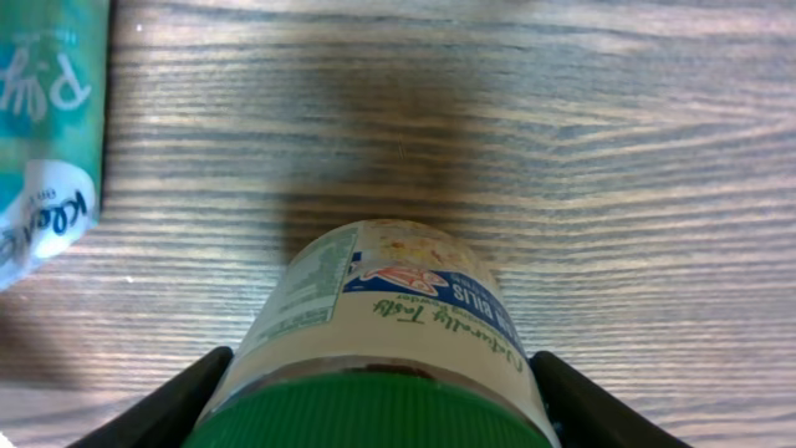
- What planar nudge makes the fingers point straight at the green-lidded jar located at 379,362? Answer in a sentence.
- The lateral and vertical move bringing the gripper in line with the green-lidded jar located at 379,362 is 2 mm to the left and 27 mm up.
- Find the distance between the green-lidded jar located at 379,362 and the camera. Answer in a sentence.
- The green-lidded jar located at 379,362 is at a depth of 60 mm.
